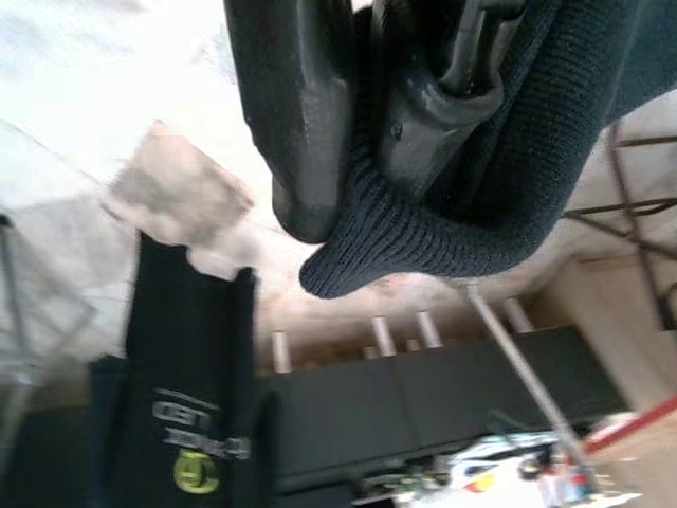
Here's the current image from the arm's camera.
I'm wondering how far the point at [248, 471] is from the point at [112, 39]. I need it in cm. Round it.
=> roughly 84 centimeters
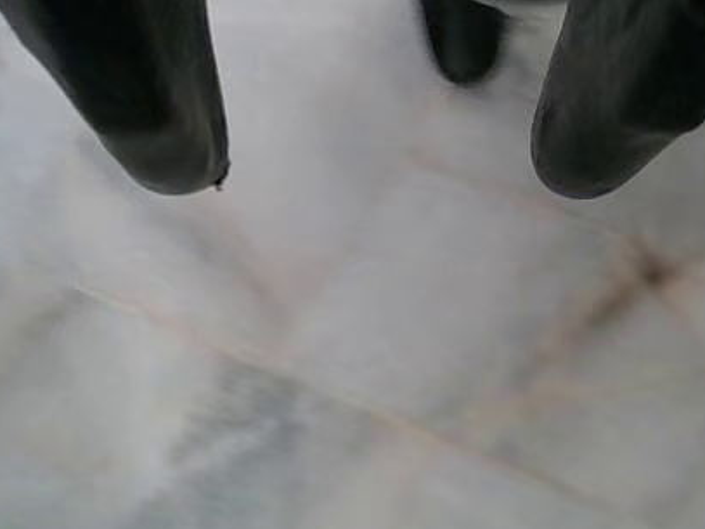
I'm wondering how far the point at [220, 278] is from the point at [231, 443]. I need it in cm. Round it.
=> roughly 16 centimeters
